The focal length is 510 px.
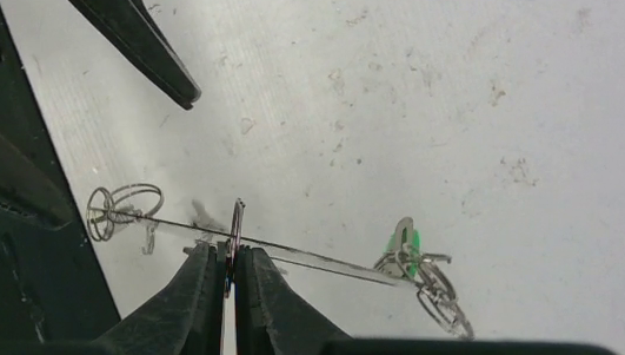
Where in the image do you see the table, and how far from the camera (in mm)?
[510, 48], 447 mm

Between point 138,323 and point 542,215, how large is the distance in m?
0.442

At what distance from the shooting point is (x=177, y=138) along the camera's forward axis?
39.0 cm

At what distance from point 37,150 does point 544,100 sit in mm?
413

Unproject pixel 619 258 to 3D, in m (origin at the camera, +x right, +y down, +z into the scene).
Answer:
(0.265, 0.071, 0.483)

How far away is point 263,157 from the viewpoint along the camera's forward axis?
0.406 m

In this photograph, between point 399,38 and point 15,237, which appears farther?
point 399,38

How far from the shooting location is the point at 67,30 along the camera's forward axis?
366 millimetres

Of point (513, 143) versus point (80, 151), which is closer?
point (80, 151)

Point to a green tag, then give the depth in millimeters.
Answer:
[414, 241], 440 millimeters

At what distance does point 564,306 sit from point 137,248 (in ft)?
1.212

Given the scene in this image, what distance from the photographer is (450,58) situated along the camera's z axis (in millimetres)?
435

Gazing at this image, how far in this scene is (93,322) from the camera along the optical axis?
0.381m

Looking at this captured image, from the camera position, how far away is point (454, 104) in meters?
0.439

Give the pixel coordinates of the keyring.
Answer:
(237, 228)

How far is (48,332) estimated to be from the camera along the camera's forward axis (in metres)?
0.373

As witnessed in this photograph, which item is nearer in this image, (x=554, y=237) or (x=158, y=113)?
(x=158, y=113)

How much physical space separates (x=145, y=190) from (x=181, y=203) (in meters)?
0.030

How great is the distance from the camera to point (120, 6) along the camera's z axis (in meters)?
0.106

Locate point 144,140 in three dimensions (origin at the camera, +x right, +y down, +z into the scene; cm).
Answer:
(-13.1, -2.9, 38.4)
